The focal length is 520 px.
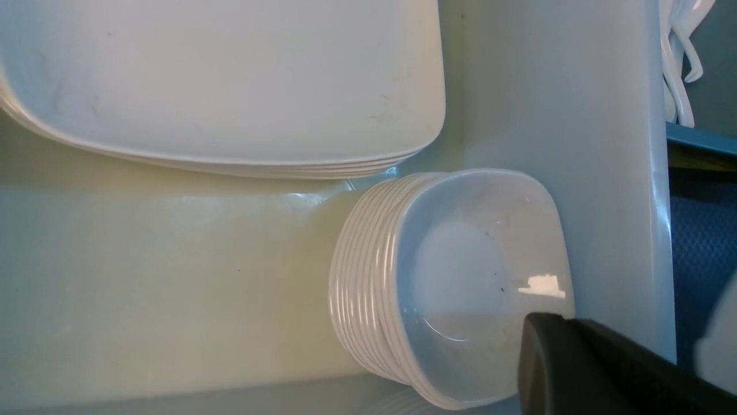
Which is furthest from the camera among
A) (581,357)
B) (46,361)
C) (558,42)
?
(558,42)

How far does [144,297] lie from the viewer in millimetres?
287

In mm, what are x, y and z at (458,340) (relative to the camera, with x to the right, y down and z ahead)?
(50, 72, 294)

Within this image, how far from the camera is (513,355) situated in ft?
1.002

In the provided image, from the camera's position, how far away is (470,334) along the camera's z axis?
0.299m

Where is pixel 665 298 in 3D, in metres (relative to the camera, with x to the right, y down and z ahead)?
(0.162, 0.047, 0.287)

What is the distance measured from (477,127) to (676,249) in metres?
0.284

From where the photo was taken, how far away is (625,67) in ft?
0.978

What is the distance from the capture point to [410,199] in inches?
10.65

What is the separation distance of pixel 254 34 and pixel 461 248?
0.167 m

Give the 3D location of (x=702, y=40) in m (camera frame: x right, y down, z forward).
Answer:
(0.308, -0.161, 0.483)

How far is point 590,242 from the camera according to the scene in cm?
31.4

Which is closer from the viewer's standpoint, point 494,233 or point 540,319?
point 540,319

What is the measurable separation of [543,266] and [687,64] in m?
0.305

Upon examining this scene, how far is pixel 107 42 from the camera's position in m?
0.248

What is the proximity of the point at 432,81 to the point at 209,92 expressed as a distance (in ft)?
0.445

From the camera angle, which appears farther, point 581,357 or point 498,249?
point 498,249

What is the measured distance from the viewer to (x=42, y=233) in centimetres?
26.7

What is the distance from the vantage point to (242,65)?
281mm

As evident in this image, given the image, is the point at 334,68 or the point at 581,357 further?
the point at 334,68

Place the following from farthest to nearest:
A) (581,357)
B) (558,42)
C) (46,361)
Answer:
1. (558,42)
2. (46,361)
3. (581,357)

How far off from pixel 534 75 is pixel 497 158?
63mm

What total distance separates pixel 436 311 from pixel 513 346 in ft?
0.187
